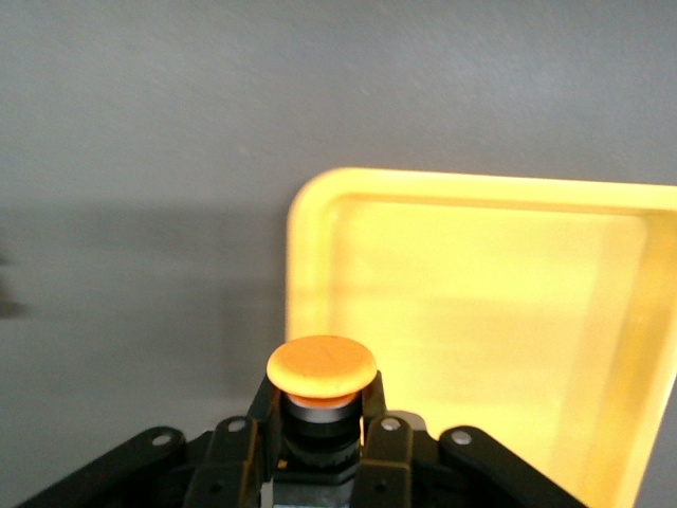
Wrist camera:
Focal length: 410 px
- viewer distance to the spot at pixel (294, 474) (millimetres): 127
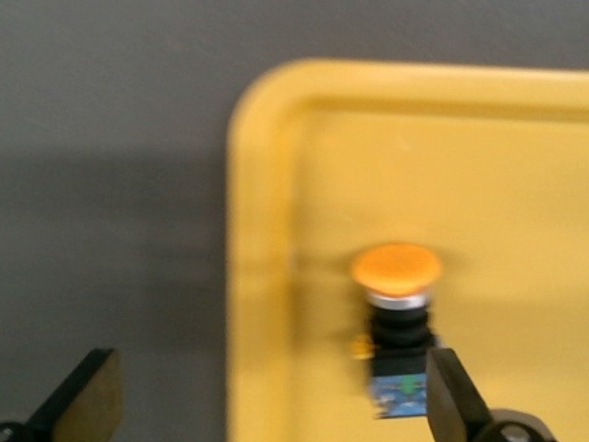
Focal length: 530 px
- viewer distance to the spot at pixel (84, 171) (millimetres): 262
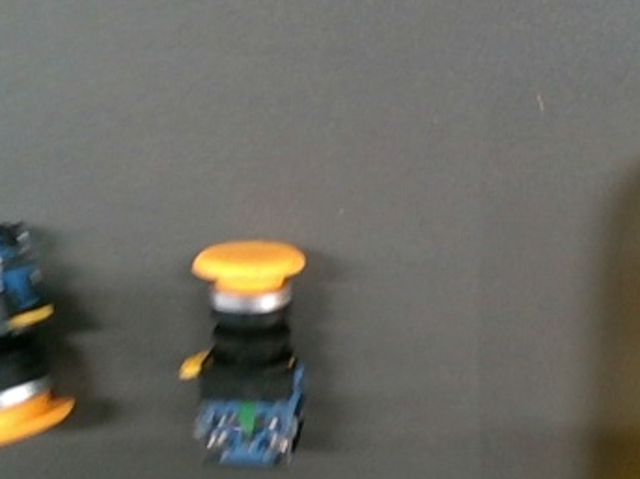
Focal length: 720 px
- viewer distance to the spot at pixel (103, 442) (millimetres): 295
